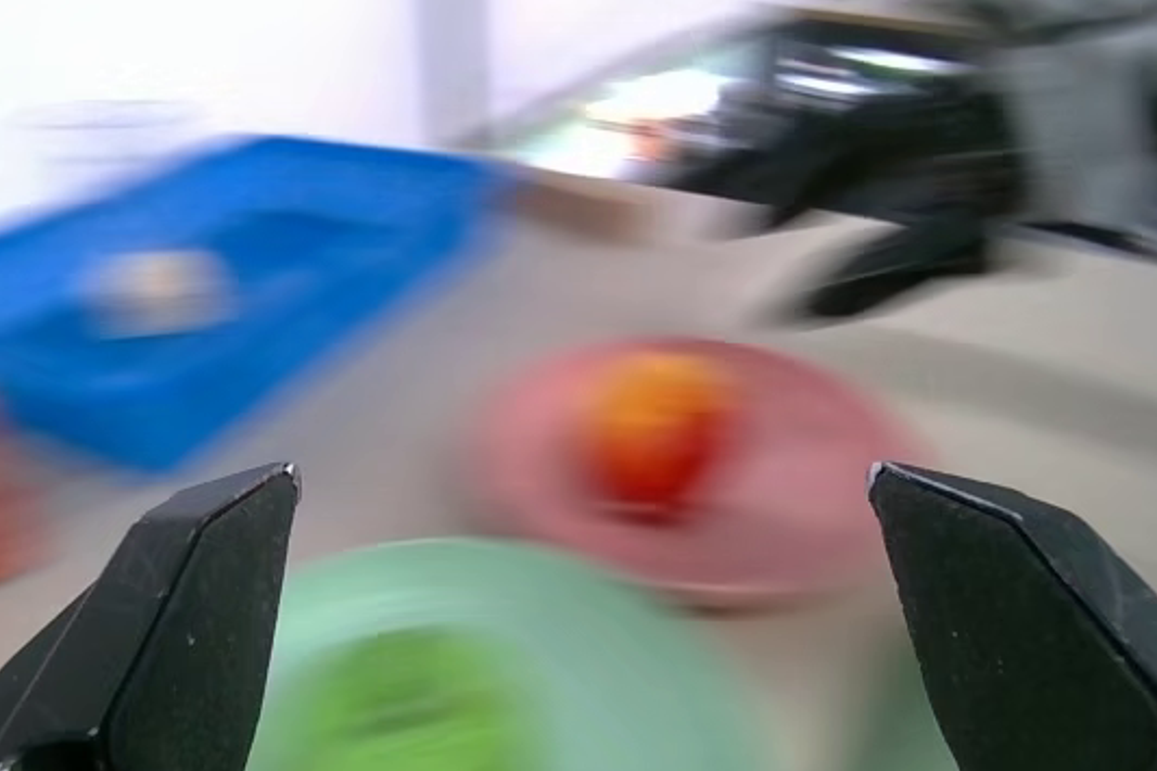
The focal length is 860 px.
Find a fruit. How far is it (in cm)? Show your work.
Location: (658, 420)
Edge pixels: (623, 507), (688, 355)
Apparent size = sqrt((688 - 623)^2 + (507 - 355)^2) = 165 px
True size: about 6.8 cm
Distance from the camera = focal length * true size / apparent size = 860 * 6.8 / 165 = 35.4 cm
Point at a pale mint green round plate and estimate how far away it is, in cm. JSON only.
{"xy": [669, 741], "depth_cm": 25.5}
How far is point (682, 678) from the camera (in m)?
0.27
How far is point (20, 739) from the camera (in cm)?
5.7
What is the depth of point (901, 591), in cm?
9.7
